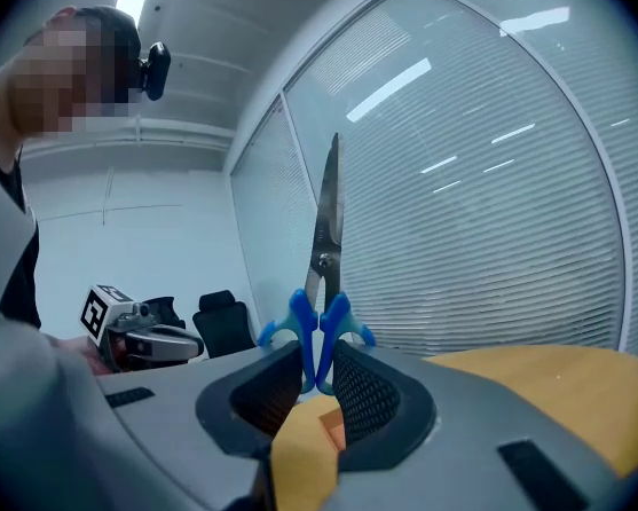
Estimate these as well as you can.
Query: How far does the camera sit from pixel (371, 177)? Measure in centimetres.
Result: 62.3 centimetres
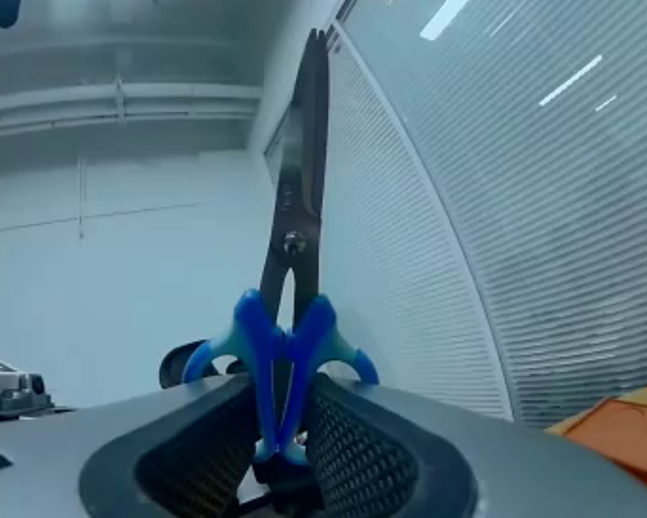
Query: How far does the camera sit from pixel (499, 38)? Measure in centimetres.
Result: 61.3 centimetres
